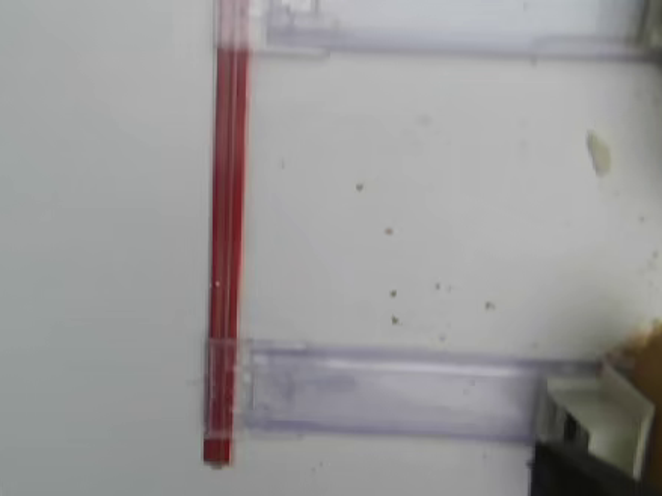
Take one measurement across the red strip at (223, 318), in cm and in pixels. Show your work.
Physical size ≈ 15.1 cm
Edge pixels: (219, 465), (233, 47)
Apparent size = √((233 - 219)² + (465 - 47)²) = 418 px
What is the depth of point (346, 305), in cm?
26.6
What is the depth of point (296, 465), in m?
0.29
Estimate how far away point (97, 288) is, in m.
0.27
